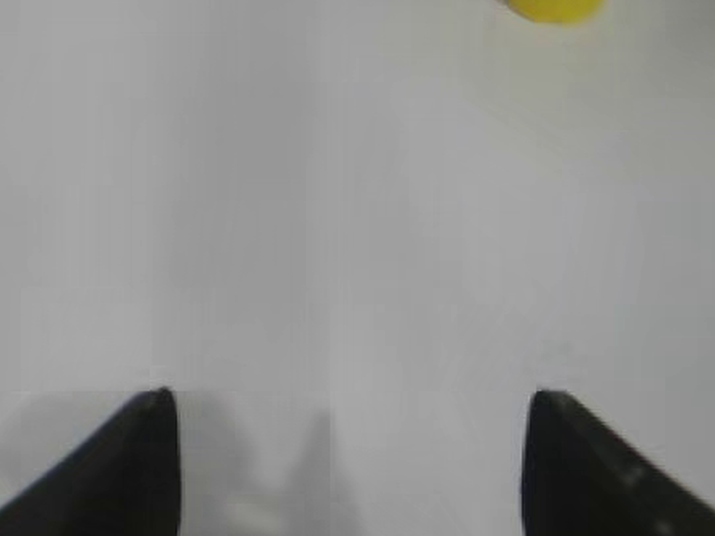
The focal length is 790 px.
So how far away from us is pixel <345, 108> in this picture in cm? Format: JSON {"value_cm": 36.6}
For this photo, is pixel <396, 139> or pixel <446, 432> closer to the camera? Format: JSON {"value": "pixel <446, 432>"}
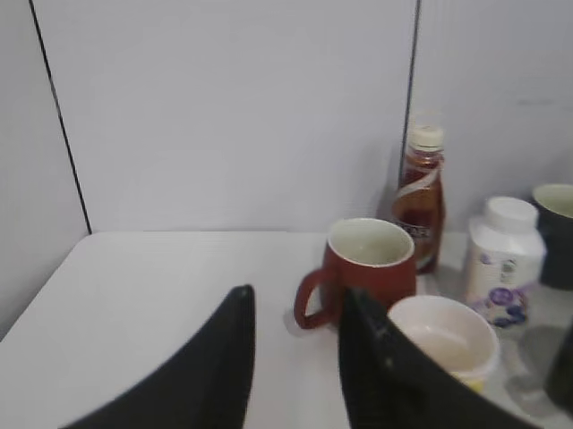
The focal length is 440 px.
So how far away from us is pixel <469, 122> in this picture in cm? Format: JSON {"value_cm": 52.4}
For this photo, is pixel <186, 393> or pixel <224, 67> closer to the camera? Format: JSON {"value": "pixel <186, 393>"}
